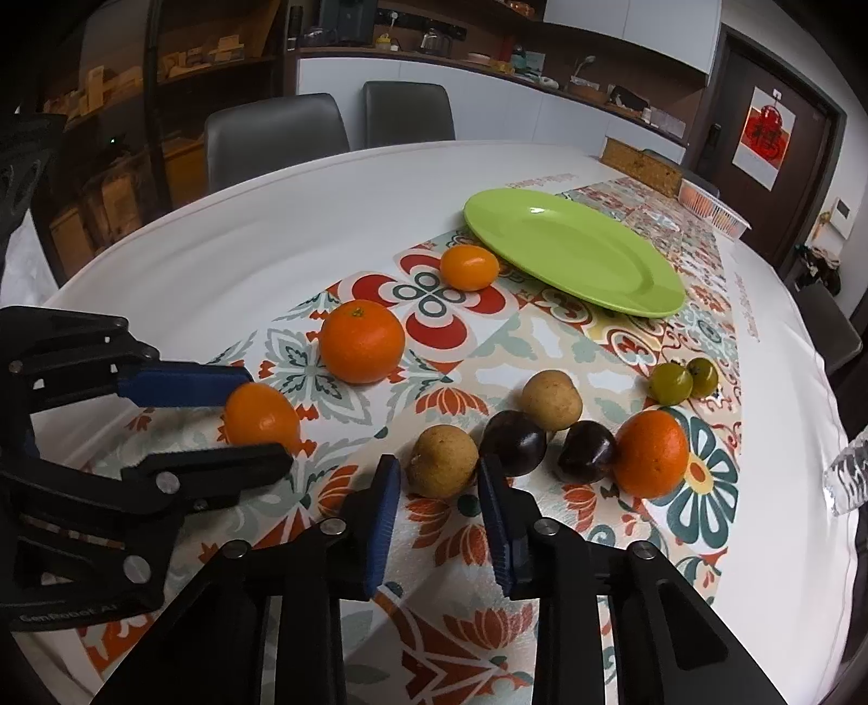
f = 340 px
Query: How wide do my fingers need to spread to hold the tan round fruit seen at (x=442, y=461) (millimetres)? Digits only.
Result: 23
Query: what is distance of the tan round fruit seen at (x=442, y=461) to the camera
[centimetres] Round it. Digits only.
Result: 11
